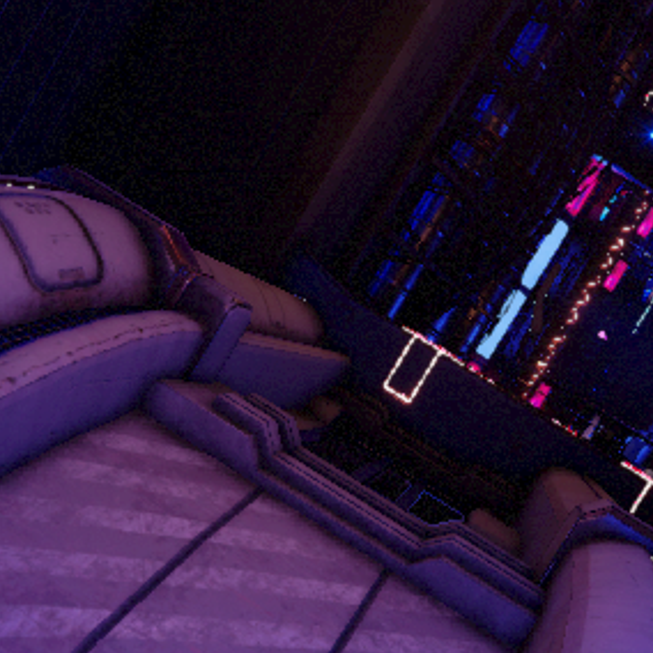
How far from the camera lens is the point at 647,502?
9274 mm

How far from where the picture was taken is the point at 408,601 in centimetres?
450

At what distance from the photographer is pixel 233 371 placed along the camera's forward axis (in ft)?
21.0

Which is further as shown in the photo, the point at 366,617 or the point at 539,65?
the point at 539,65

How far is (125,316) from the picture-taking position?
485 centimetres

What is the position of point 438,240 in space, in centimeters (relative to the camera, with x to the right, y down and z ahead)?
(221, -159, 1412)

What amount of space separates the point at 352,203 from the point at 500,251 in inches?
182

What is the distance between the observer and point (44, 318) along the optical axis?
4.68 metres

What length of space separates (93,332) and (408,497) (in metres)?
4.56

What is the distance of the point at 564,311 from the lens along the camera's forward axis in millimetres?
57693

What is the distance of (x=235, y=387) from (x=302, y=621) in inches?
115

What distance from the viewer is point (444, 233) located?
14159 millimetres

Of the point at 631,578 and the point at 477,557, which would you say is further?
the point at 477,557

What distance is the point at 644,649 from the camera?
132 inches

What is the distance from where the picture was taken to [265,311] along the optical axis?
8133 millimetres

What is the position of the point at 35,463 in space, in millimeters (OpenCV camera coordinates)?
(-1570, 791, 4401)

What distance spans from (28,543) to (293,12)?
348 inches

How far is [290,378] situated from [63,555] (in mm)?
4273

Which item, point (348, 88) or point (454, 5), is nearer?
point (348, 88)

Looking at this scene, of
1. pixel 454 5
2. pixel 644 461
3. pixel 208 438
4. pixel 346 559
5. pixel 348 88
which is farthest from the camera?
pixel 644 461

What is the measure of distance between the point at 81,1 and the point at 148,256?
6.04 m

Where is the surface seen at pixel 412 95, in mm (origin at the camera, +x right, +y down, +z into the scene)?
(1434, -3515, 11807)

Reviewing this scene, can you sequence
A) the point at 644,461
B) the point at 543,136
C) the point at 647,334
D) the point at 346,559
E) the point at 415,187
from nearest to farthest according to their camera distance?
the point at 346,559, the point at 415,187, the point at 543,136, the point at 644,461, the point at 647,334
